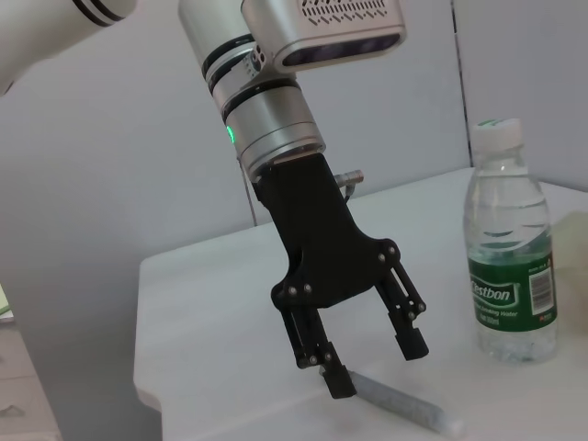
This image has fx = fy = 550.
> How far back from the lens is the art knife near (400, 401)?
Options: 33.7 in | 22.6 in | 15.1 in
15.1 in
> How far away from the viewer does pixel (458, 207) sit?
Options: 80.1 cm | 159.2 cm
80.1 cm
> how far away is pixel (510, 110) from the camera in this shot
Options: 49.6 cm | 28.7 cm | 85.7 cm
85.7 cm
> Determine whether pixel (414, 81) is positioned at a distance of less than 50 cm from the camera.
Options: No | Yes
No
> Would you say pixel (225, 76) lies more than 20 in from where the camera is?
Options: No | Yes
No
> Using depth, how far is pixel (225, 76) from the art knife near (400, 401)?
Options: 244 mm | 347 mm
244 mm
